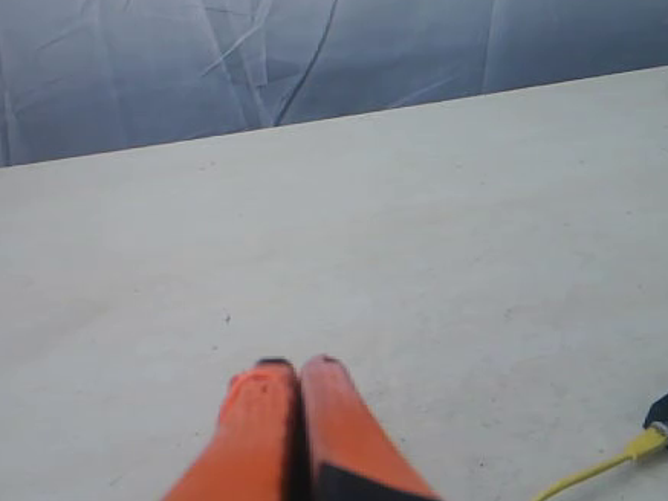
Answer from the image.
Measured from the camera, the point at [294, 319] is 0.535 m away.
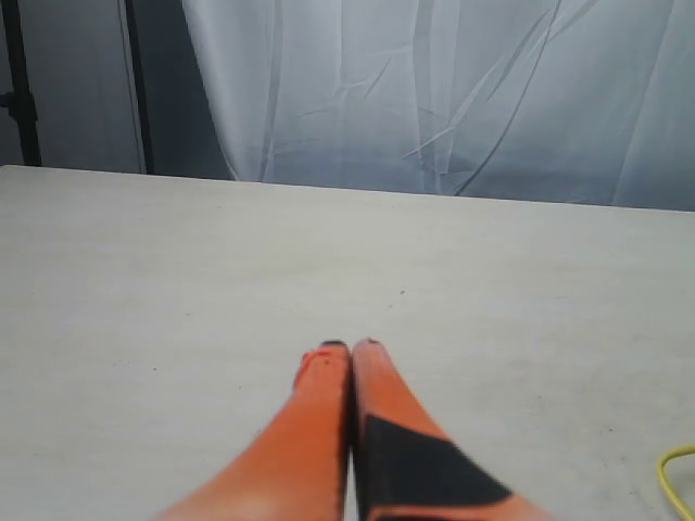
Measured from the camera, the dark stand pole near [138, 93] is 0.955 m away.
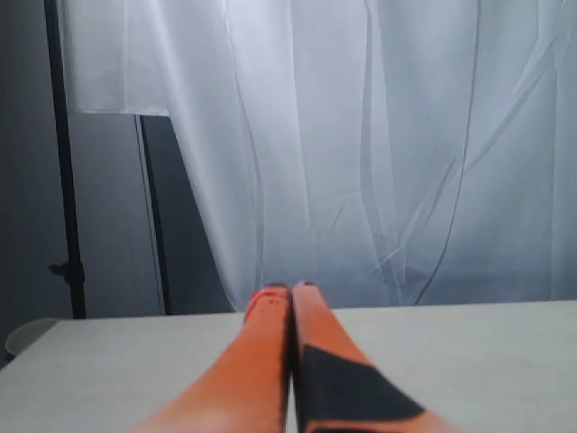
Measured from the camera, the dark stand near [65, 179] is 0.751 m away.
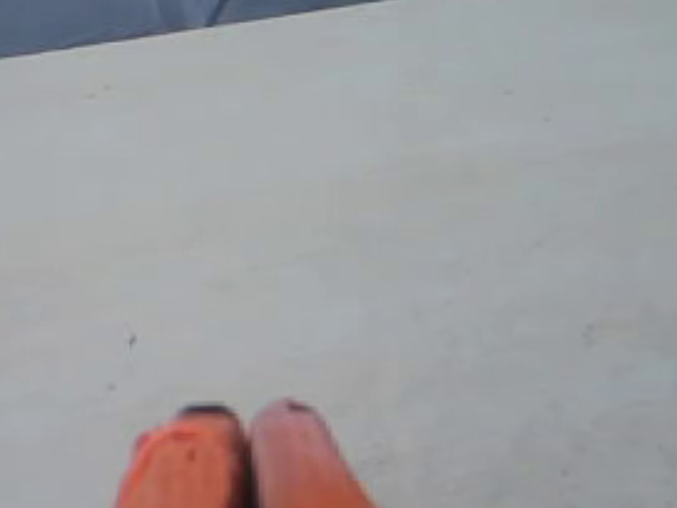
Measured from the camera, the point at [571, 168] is 0.626 m away.
